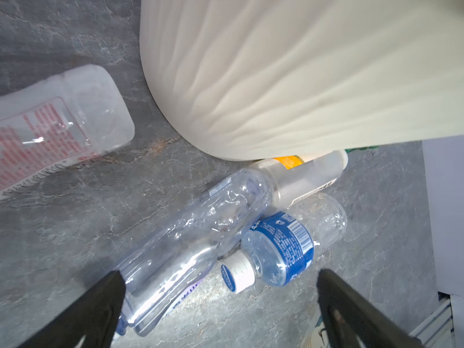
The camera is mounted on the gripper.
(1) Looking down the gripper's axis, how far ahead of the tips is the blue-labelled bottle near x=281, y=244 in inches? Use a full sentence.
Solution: To be level with the blue-labelled bottle near x=281, y=244, the gripper must still advance 3.1 in.
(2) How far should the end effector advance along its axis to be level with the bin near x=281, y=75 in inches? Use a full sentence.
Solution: Moving straight along its axis, the tool tip reaches the level of the bin near x=281, y=75 after 1.1 in.
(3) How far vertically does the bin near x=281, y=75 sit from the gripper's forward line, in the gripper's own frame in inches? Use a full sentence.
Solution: Looking through the wrist camera, the vertical separation between the gripper's forward line and the bin near x=281, y=75 is 3.3 in up.
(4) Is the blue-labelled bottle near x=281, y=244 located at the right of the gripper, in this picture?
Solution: yes
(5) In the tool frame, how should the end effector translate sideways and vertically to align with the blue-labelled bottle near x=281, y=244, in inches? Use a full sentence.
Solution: The in-plane displacement from the gripper axis to the blue-labelled bottle near x=281, y=244 amounts to 2.5 in to the right and 2.2 in down.
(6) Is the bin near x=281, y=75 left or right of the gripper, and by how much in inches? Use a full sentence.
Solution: The left/right gap between the gripper fingers and the bin near x=281, y=75 measures 1.1 in to the right.
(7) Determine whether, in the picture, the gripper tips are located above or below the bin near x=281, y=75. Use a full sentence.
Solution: The gripper tips appear below the bin near x=281, y=75 in the picture.
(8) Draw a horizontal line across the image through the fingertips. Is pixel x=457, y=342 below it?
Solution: Yes.
